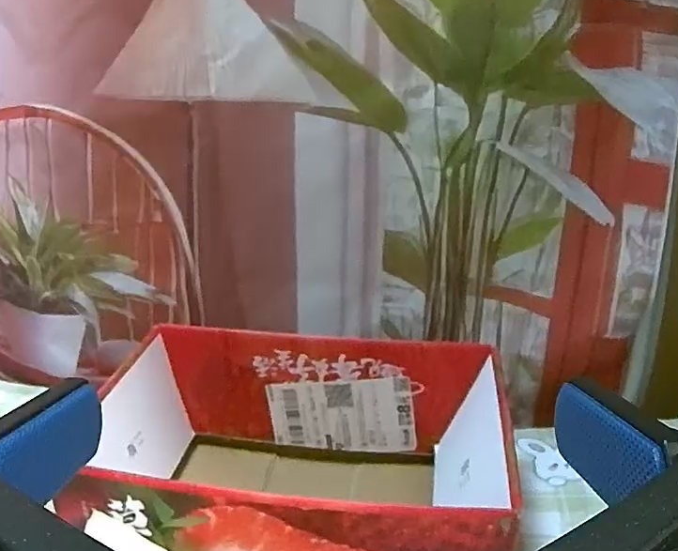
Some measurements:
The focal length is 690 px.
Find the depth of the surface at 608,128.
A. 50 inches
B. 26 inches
B. 26 inches
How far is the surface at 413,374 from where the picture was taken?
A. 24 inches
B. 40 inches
A. 24 inches
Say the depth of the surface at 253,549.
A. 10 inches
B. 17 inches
B. 17 inches
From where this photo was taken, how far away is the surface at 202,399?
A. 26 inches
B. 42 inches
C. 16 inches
A. 26 inches
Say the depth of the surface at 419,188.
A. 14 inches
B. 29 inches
B. 29 inches
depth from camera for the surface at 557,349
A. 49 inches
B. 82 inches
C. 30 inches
C. 30 inches
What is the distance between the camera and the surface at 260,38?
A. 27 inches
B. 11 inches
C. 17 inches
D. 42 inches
A. 27 inches
